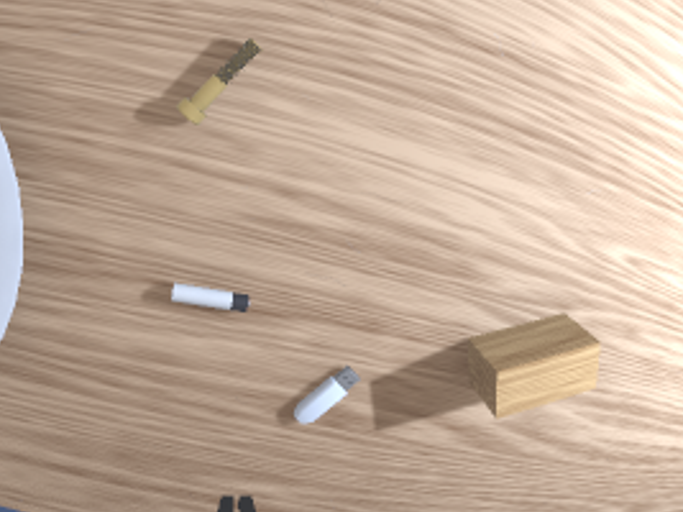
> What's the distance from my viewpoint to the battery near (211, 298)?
0.312 metres
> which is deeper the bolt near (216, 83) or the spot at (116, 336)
The spot at (116, 336)
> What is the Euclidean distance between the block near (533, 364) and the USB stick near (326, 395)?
0.130 metres
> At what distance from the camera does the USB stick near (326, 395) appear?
0.347 metres
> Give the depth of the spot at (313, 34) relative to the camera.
0.290 metres
